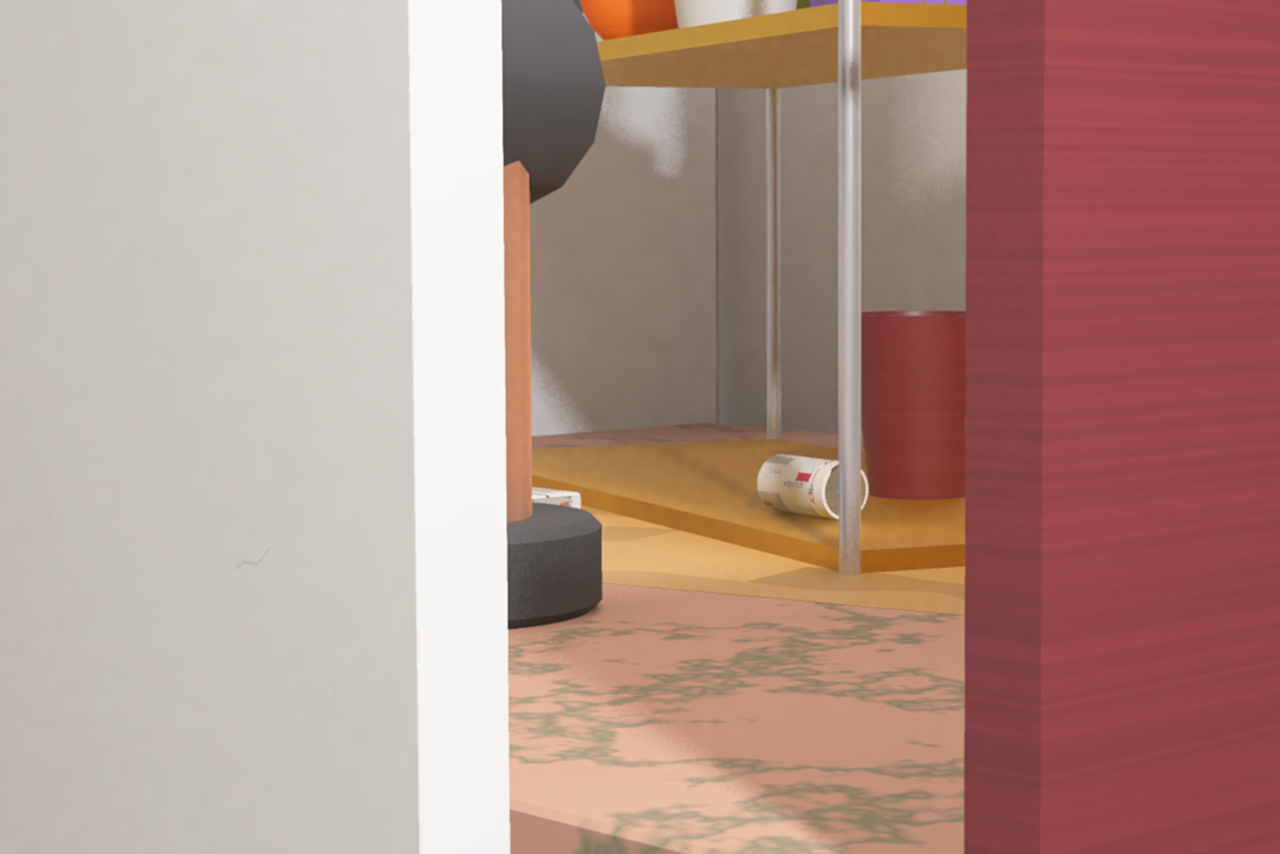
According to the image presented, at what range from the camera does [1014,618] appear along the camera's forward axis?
536mm

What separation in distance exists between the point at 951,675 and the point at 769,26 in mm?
384

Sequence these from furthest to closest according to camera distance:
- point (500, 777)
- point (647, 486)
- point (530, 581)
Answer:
point (647, 486), point (530, 581), point (500, 777)

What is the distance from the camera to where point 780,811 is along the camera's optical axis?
26.09 inches

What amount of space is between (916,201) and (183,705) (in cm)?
129.0

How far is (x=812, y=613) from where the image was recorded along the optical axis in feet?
3.25

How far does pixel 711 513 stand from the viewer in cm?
123.5

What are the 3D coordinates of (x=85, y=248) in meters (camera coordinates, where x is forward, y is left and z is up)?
(0.542, 0.112, 0.036)

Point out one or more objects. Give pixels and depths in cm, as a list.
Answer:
- battery (803, 485): 120.9 cm

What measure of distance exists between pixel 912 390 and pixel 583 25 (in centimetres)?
33.3

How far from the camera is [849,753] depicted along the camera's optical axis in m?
0.73

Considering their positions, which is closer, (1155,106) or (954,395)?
(1155,106)

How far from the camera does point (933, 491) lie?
1288 millimetres

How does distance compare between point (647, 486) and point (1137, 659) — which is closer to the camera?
point (1137, 659)

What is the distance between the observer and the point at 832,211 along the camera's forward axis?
1.83 metres

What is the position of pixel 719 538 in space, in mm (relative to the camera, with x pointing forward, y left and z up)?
(1210, -36, -50)

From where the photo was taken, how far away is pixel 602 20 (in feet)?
4.62

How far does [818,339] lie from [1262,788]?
4.161 feet
